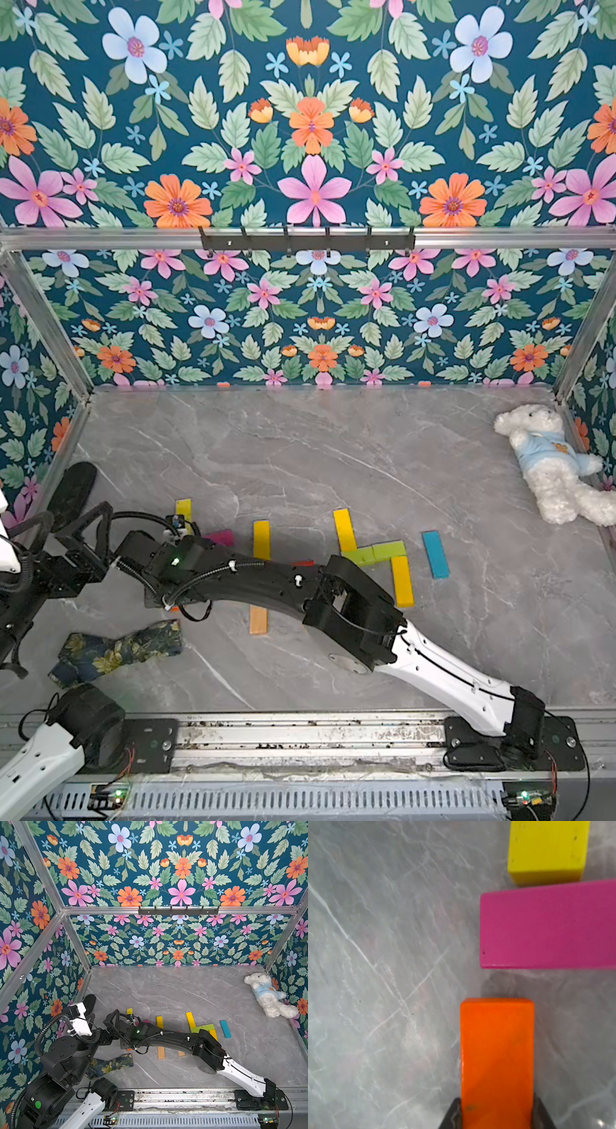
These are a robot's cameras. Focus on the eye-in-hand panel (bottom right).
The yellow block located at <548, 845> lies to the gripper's right.
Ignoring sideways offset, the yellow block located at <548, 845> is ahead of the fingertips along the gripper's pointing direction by 0.9 inches.
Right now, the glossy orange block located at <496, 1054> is 1.3 inches from the gripper tips.
